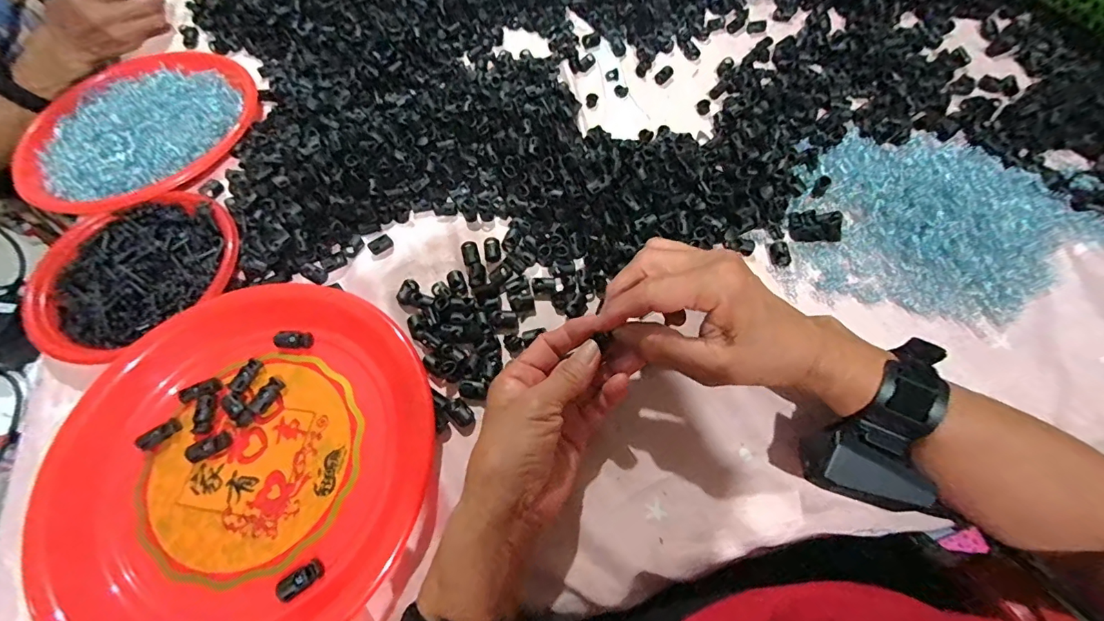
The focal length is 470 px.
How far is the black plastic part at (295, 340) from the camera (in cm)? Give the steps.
Opposite edges: (272, 339), (313, 340)
Physical size ≈ 3.3 cm
Size in pixels = √((313 - 272)² + (340 - 339)²) = 41 px
Distance from the camera = focal length · physical size / size in pixels = 470 · 3.3 / 41 = 37.8 cm
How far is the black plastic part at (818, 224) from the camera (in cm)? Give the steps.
Opposite edges: (787, 225), (842, 225)
Physical size ≈ 4.6 cm
Size in pixels = 842 - 787 = 55 px
Distance from the camera = focal length · physical size / size in pixels = 470 · 4.6 / 55 = 39.3 cm
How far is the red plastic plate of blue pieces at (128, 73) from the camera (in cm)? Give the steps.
Opposite edges: (13, 178), (256, 85)
Physical size ≈ 26.5 cm
Size in pixels = √((256 - 13)² + (178 - 85)²) = 260 px
Distance from the camera = focal length · physical size / size in pixels = 470 · 26.5 / 260 = 47.9 cm
